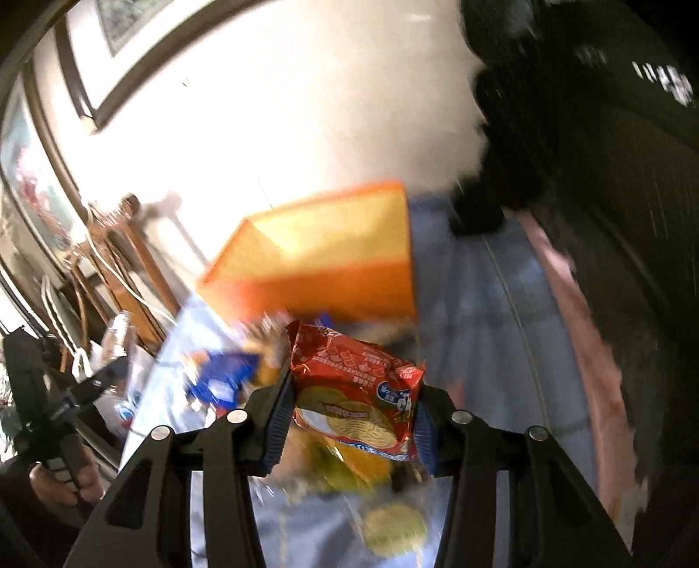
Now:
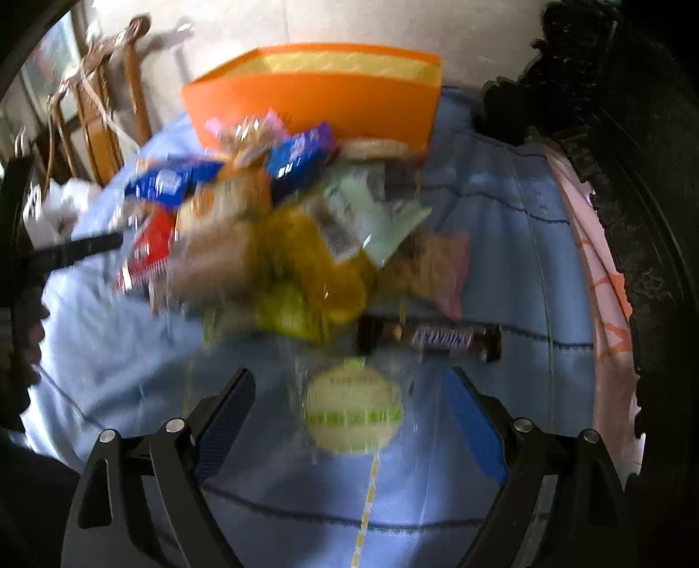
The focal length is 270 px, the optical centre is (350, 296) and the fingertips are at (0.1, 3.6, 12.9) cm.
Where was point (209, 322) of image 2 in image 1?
[288, 492]
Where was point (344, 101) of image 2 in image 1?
[339, 286]
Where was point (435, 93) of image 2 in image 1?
[408, 263]
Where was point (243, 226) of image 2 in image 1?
[294, 432]
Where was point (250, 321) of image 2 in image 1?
[316, 487]
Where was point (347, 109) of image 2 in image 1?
[343, 291]
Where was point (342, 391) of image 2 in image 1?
[385, 524]
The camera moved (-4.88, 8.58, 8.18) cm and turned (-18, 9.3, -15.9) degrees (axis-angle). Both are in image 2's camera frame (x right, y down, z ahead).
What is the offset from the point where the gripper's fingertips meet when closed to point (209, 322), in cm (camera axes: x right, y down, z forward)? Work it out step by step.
In image 1: (288, 492)
Lens distortion: too large to triangulate
Depth by eye ≈ 19.0 cm
Right of the camera ≈ -11.1 cm
Down from the camera ≈ 2.0 cm
From the fingertips = (right, down, depth) - fingertips = (-11.1, 2.0, 19.0) - (0.1, 3.6, 12.9) = (-11.2, -1.6, 6.1) cm
Between the fingers? no
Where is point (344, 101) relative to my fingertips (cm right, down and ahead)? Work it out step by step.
In image 1: (339, 286)
Lens distortion: too large to triangulate
Depth by eye ≈ 23.1 cm
Right of the camera ≈ -0.7 cm
Down from the camera ≈ -20.8 cm
From the fingertips = (right, down, depth) - fingertips = (-0.7, -20.8, 23.1) - (0.1, 3.6, 12.9) = (-0.8, -24.4, 10.2) cm
Between the fingers? no
